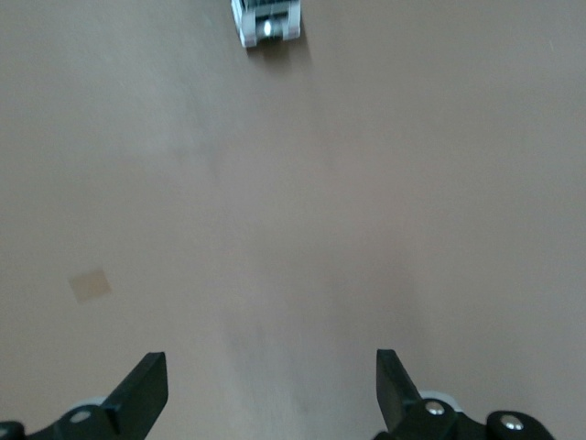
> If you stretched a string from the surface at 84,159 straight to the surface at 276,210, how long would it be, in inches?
6.6in
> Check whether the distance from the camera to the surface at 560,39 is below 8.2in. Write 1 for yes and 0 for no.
0
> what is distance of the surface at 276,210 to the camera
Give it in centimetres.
31.5cm
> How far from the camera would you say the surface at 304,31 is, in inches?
12.2in
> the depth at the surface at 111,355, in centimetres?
30.8cm
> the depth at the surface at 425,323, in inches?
13.3in
